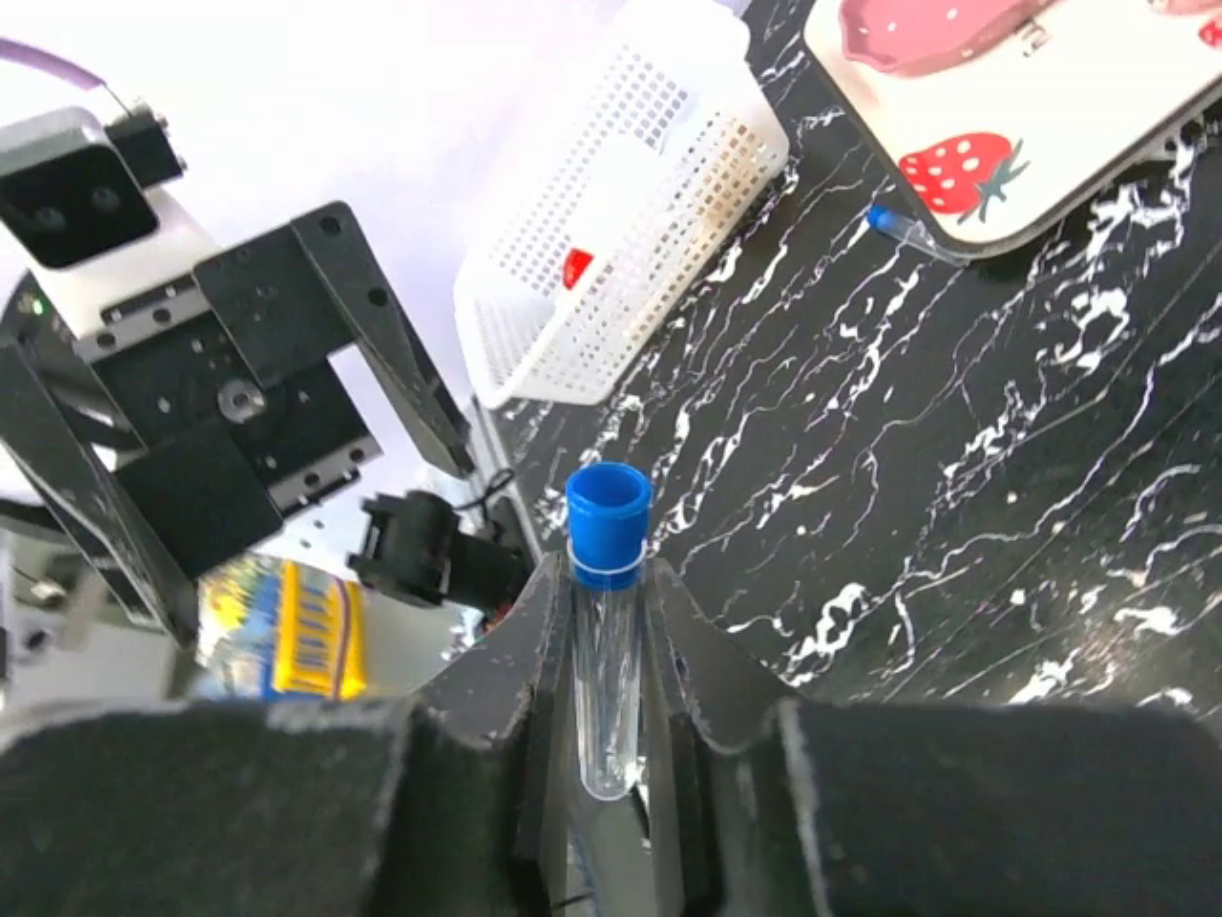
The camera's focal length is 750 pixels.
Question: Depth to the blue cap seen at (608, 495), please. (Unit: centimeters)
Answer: 11.6 cm.

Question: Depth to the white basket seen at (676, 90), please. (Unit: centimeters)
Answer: 72.2 cm.

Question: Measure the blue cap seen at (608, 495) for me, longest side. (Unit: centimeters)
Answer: 2.2 cm.

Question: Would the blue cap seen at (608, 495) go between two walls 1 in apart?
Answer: Yep.

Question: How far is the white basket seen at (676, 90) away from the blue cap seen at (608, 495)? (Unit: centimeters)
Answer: 71.2 cm.

